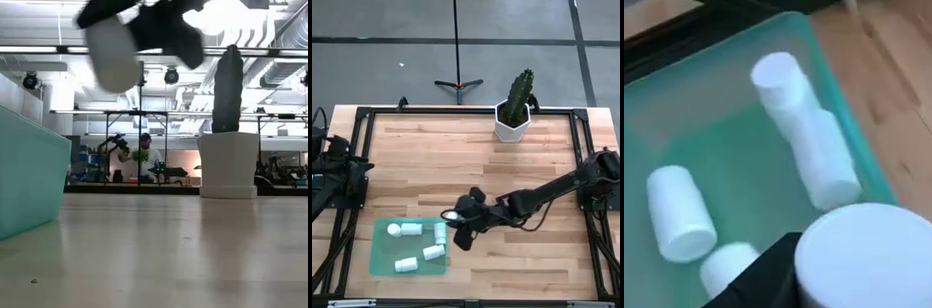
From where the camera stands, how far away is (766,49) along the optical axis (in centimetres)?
36.9

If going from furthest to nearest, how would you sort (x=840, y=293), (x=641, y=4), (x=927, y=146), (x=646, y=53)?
(x=641, y=4) > (x=646, y=53) > (x=927, y=146) > (x=840, y=293)

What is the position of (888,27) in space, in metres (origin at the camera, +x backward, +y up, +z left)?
(-0.393, 0.123, -0.109)

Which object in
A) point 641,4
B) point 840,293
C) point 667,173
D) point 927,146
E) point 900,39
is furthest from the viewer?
point 641,4

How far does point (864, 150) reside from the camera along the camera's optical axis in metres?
0.32

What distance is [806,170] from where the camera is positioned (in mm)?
290

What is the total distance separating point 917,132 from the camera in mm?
313

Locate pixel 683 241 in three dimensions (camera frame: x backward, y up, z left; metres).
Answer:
(-0.308, -0.065, 0.068)

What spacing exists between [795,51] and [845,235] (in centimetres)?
30.5

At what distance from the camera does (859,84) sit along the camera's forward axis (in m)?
0.37

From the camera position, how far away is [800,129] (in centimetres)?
30.8

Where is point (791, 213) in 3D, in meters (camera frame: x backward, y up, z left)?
(-0.314, -0.046, -0.012)

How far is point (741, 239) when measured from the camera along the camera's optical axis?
1.044ft

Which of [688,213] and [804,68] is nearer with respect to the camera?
[688,213]

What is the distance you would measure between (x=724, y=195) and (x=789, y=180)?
0.189 feet

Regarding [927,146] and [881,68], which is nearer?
[927,146]

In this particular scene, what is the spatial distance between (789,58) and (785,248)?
0.23m

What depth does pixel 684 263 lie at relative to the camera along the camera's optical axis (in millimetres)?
327

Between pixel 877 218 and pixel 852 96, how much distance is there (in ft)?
0.92

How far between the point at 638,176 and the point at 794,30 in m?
0.20

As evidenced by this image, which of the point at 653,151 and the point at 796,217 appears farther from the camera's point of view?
the point at 653,151

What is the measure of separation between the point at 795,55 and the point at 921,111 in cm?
12.6

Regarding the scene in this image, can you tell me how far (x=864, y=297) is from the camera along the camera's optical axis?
0.08 meters
